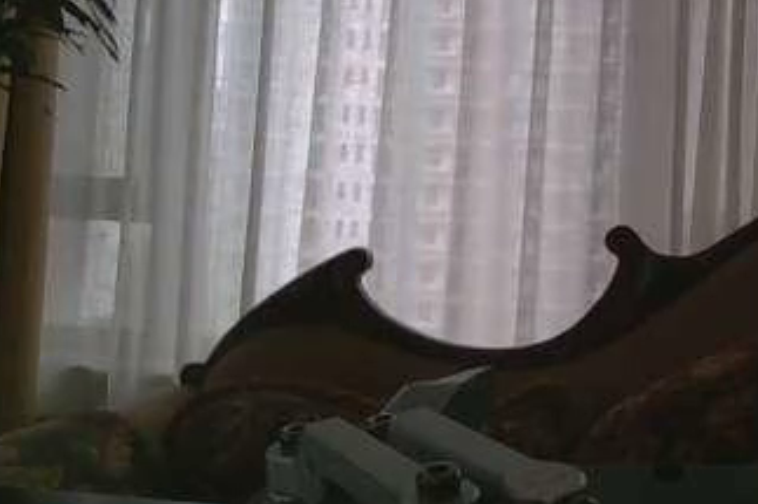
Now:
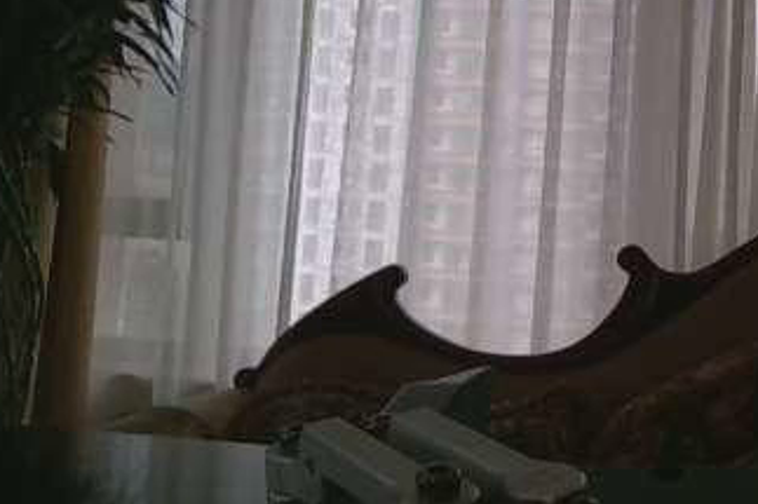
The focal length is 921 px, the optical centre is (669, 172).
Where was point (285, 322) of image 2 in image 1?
[245, 310]
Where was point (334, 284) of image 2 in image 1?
[299, 270]
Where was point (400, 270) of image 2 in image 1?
[364, 254]
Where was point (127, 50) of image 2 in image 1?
[65, 12]
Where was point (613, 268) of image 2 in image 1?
[603, 252]
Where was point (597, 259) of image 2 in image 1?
[589, 243]
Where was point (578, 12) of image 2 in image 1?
out of view
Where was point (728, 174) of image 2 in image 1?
[729, 149]
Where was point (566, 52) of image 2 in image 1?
[553, 17]
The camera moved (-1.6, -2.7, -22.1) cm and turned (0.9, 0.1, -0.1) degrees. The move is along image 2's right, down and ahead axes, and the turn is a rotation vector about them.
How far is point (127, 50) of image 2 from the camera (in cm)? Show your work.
Same point in image 1: (65, 12)
Lens distortion: too large to triangulate
Depth ≈ 239.8 cm
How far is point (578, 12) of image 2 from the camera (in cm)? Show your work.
Same point in image 1: out of view, so can't triangulate
Depth ≈ 272.2 cm
